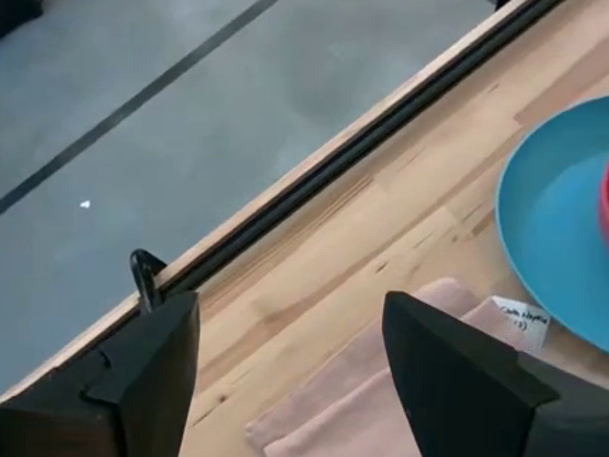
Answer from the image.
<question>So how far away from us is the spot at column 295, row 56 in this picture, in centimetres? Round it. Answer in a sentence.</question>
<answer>The spot at column 295, row 56 has a depth from the camera of 179 cm.</answer>
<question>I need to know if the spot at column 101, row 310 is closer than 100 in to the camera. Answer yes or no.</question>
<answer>yes</answer>
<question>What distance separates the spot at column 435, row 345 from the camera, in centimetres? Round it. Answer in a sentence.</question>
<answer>The range from the camera to the spot at column 435, row 345 is 8 cm.</answer>
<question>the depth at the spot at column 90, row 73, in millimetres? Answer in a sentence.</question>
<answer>The camera is separated from the spot at column 90, row 73 by 2071 mm.</answer>
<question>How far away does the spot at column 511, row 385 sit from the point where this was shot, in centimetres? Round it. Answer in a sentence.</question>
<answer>The spot at column 511, row 385 has a depth from the camera of 7 cm.</answer>
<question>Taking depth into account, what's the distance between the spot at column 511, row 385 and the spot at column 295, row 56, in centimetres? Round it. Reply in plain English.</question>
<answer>Straight-line distance, the spot at column 511, row 385 to the spot at column 295, row 56: 186 cm.</answer>
